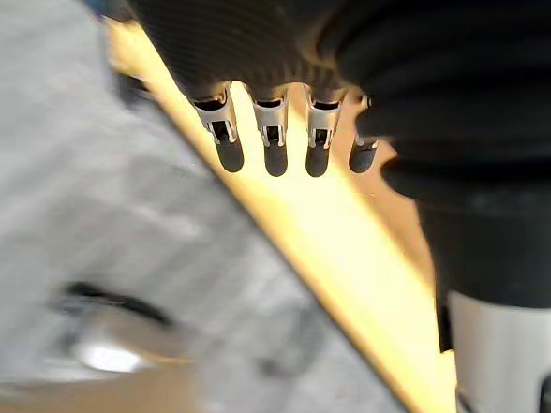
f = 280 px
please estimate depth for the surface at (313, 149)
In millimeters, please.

151

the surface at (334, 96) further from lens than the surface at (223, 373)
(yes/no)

no

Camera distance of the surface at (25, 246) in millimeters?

472

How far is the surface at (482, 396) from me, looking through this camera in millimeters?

61

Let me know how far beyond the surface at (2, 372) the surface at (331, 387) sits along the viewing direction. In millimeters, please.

153

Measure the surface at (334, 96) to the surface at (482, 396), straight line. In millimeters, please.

96

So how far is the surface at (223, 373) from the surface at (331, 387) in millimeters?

232

